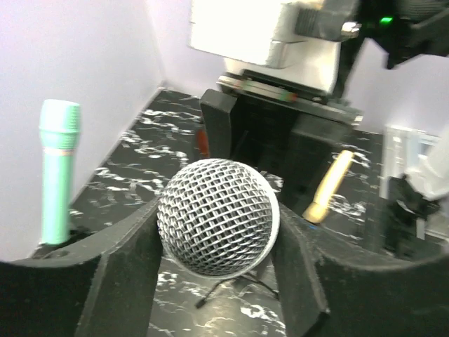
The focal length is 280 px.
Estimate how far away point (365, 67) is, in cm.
69.2
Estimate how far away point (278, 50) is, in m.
0.099
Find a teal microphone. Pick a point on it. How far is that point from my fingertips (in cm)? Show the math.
Where the fingertips would meet: pixel (215, 204), depth ~ 14.9 cm
Teal microphone: pixel (59, 115), depth ~ 35.0 cm
Ahead = object depth - fingertip depth = 35.0 - 14.9 = 20.1 cm
Right of the fingertips ~ -20.3 cm
Down from the fingertips ~ -8.9 cm
Straight-line distance = sqrt(ahead**2 + right**2 + down**2) = sqrt(20.1**2 + (-20.3)**2 + (-8.9)**2) = 29.9 cm
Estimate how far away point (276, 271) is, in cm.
12.0
